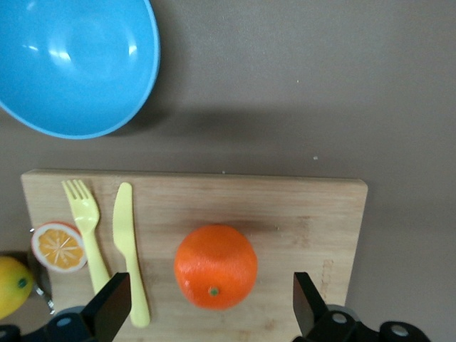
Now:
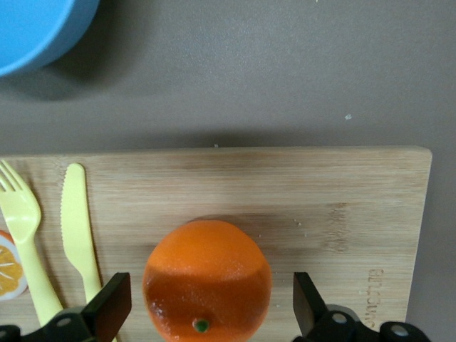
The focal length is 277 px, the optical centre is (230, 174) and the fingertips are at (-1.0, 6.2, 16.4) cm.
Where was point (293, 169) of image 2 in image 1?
[276, 193]
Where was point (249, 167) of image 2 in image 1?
[245, 190]
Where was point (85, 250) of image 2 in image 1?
[128, 241]
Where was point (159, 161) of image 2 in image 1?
[184, 183]
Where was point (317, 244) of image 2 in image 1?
[289, 242]
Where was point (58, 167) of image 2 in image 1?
[113, 184]
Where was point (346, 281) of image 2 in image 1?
[308, 266]
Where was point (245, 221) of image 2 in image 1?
[241, 225]
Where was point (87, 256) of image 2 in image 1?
[130, 245]
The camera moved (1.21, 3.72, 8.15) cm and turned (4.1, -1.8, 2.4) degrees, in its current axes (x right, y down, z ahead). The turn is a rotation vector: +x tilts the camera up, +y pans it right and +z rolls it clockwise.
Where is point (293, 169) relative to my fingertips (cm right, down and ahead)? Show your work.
Same point in image 1: (276, 193)
Lens distortion: small
Corrected for the turn = (276, 193) rotated by (-4.1, 1.8, -2.4) degrees = (287, 211)
Parallax in y = 211 − 169 = 42 px
Pixels from centre = 211 − 174 = 37 px
Depth = (focal length × move down − pixels from centre × move ahead) / parallax = (277 × 3.72 − 37 × 8.15) / 42 = (1030.44 − 301.55) / 42 = 728.89 / 42 = 17.4 cm
Right of the camera = (x − centre x) × depth / focal length = (293 − 230) × 17.4 / 277 = 4.0 cm
Down from the camera = (y − centre y) × depth / focal length = (169 − 174) × 17.4 / 277 = -0.3 cm
From the fingertips = (right, down, depth) − fingertips = (4.0, -0.3, 17.4) − (-1.0, 6.2, 16.4) = (5.0, -6.5, 1.0) cm
Would the fingertips close on that exact spot? no
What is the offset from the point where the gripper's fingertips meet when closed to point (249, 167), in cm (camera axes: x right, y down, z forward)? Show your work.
Same point in image 1: (245, 190)
Lens distortion: small
Corrected for the turn = (245, 190) rotated by (-4.1, 1.8, -2.4) degrees = (255, 209)
Parallax in y = 209 − 167 = 42 px
Pixels from centre = 209 − 174 = 35 px
Depth = (focal length × move down − pixels from centre × move ahead) / parallax = (277 × 3.72 − 35 × 8.15) / 42 = (1030.44 − 285.25) / 42 = 745.19 / 42 = 17.7 cm
Right of the camera = (x − centre x) × depth / focal length = (249 − 230) × 17.7 / 277 = 1.2 cm
Down from the camera = (y − centre y) × depth / focal length = (167 − 174) × 17.7 / 277 = -0.4 cm
From the fingertips = (right, down, depth) − fingertips = (1.2, -0.4, 17.7) − (-1.0, 6.2, 16.4) = (2.2, -6.6, 1.3) cm
Would the fingertips close on that exact spot? no
